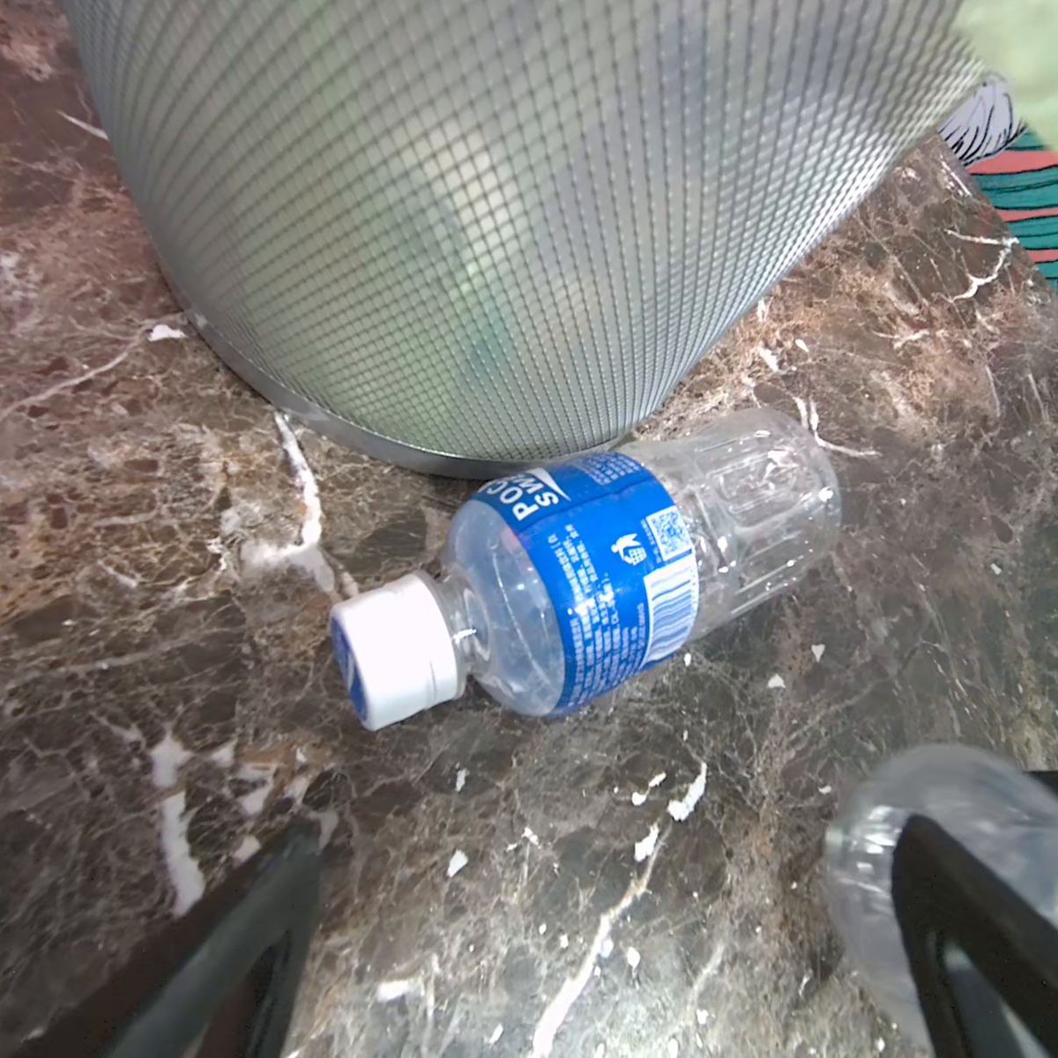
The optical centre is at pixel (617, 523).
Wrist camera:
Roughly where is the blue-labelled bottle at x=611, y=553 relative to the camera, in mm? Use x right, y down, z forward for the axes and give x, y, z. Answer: (2, 10, 150)
